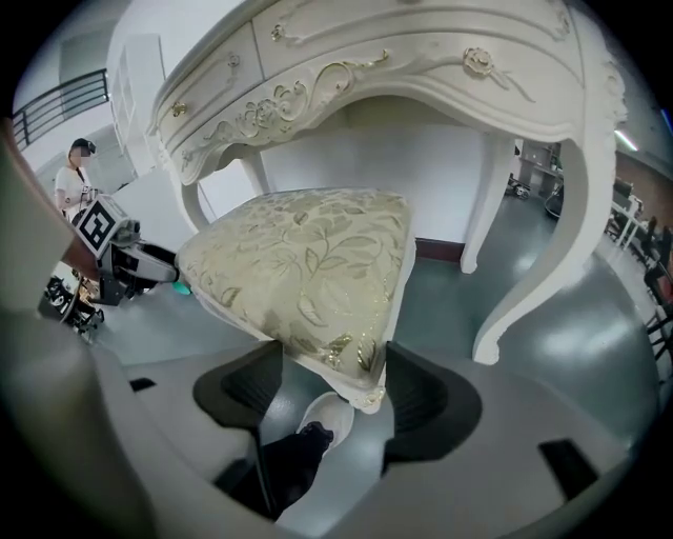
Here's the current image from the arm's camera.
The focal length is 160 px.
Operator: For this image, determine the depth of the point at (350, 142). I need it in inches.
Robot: 18.7
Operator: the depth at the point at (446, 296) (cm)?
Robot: 53.3
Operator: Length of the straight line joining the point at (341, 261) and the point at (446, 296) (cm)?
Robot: 60.9
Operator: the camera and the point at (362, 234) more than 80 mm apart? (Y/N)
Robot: Y
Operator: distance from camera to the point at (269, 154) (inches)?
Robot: 23.5
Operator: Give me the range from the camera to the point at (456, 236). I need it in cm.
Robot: 56.2
